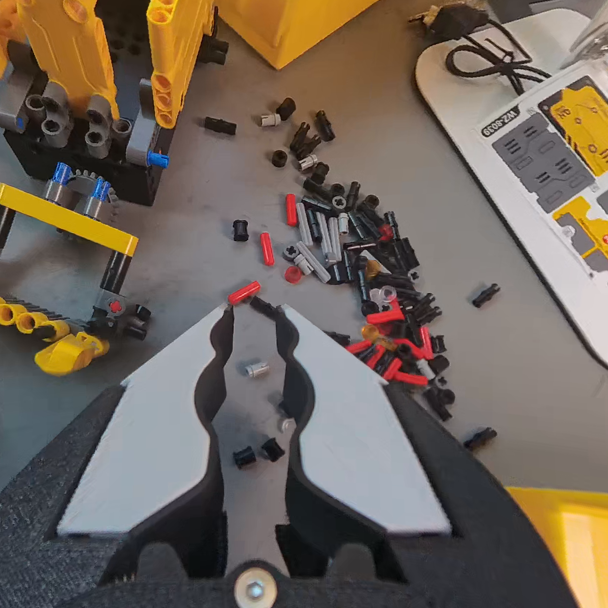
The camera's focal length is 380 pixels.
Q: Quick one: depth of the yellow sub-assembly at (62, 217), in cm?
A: approximately 14.1 cm
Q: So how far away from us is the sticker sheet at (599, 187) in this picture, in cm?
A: approximately 24.8 cm
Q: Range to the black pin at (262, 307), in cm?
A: approximately 17.4 cm
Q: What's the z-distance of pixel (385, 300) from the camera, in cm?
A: approximately 19.1 cm
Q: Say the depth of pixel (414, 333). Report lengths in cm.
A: approximately 19.0 cm
